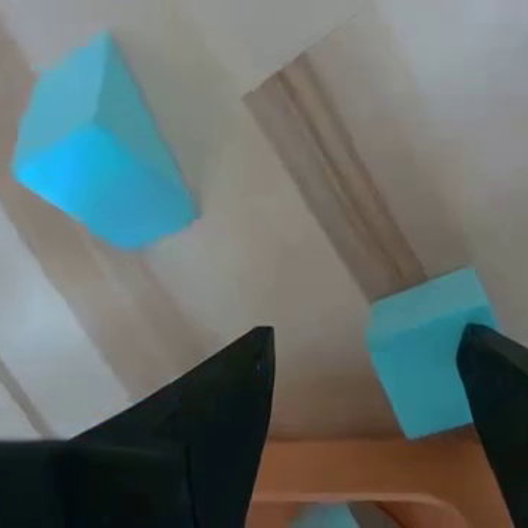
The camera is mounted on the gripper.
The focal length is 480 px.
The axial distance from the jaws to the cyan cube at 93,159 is 0.017 metres.
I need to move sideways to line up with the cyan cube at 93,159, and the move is 0.066 metres to the left.
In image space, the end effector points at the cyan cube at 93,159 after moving up.
